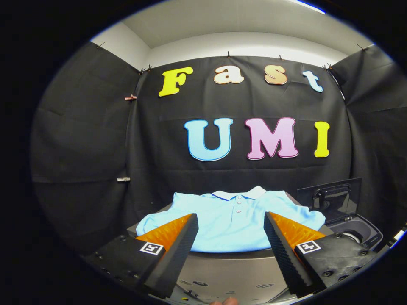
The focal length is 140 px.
**Question:** Q: distance between the point at x=282, y=85 and the point at x=173, y=71?
A) 34.9 inches
B) 23.4 inches
**Answer:** A)

**Question:** Does the camera see the point at x=173, y=71 from a shorter distance than the point at x=282, y=85?
A) Yes
B) No
**Answer:** B)

**Question:** distance from camera to the point at x=172, y=97?
A) 18.5 inches
B) 37.7 inches
C) 9.1 inches
D) 4.5 inches
**Answer:** B)

**Question:** I'm trying to tell which is farther from the camera, the point at x=339, y=193 or the point at x=259, y=150.
A) the point at x=339, y=193
B) the point at x=259, y=150
**Answer:** B)

**Question:** So how far away from us is the point at x=286, y=61 in this picture?
A) 70.0 inches
B) 153.8 inches
C) 31.8 inches
**Answer:** C)

